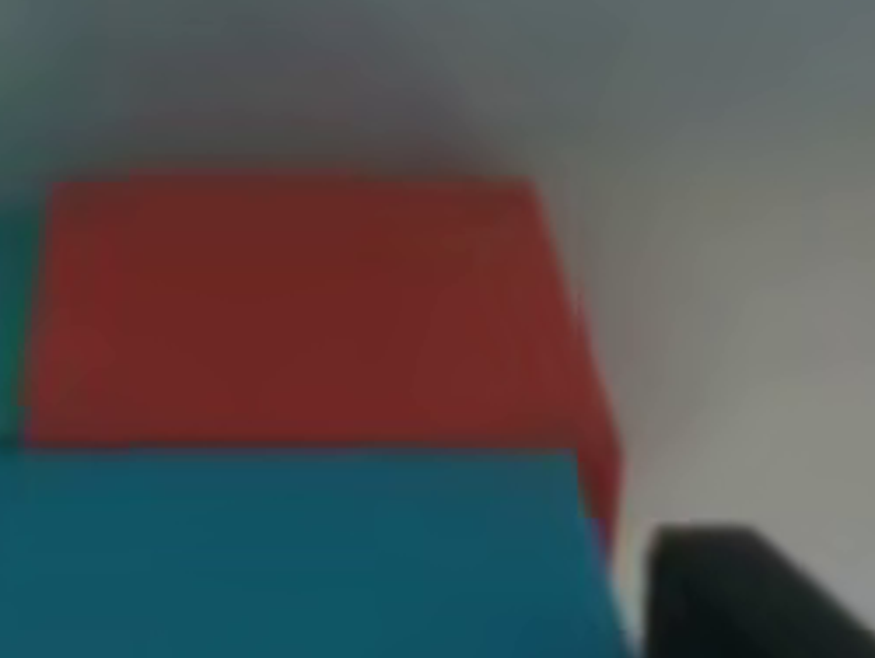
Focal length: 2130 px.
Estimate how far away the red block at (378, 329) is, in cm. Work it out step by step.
Actual size ~ 4.1 cm
Opposite edges: (41, 275), (594, 365)
Apparent size = sqrt((594 - 41)**2 + (365 - 275)**2) = 560 px
Distance = focal length * actual size / apparent size = 2130 * 4.1 / 560 = 15.6 cm
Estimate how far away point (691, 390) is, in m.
0.179
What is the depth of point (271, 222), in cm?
17.0
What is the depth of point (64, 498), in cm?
13.4
